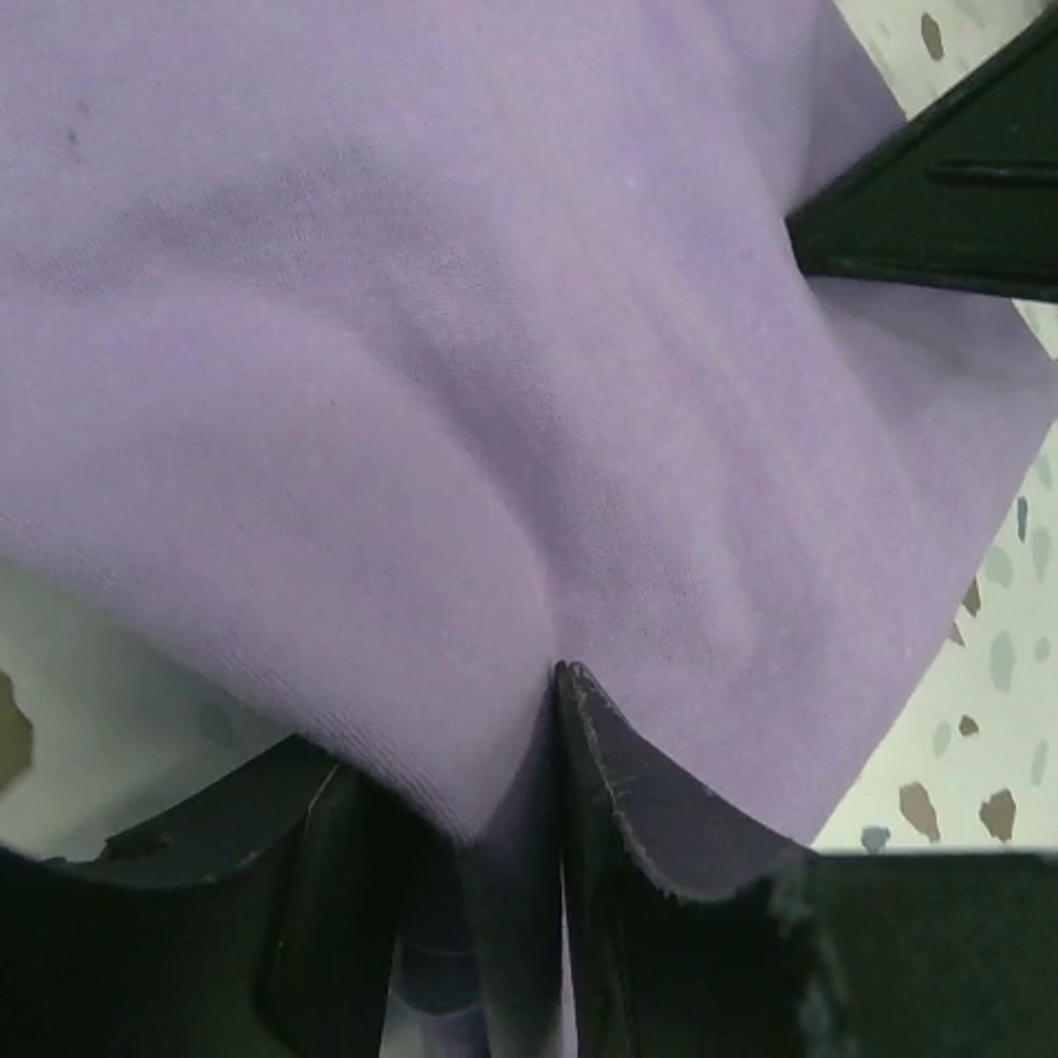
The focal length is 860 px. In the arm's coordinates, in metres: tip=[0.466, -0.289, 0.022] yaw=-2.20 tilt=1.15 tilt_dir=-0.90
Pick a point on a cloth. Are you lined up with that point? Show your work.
Cloth: pixel (382, 347)
Where the gripper would land if it went straight down: (484, 678)
Gap right in the image ≈ -0.026 m
Gap up in the image ≈ 0.051 m
Image right, in the arm's axes = (cos(yaw), sin(yaw)) = (cos(-2.20), sin(-2.20)) = (-0.589, -0.808)
Image up, in the arm's axes = (-sin(yaw), cos(yaw)) = (0.808, -0.589)
Move = gap right × image right + gap up × image up = -0.026 × (-0.589, -0.808) + 0.051 × (0.808, -0.589) = (0.057, -0.009) m
New position = tip + move = (0.466, -0.289) + (0.057, -0.009) = (0.523, -0.298) m
Distance to move = √(0.057² + (-0.009)²) = 0.058 m
Lined up (within 0.02 m)? 0.058 ≥ 0.02, so no
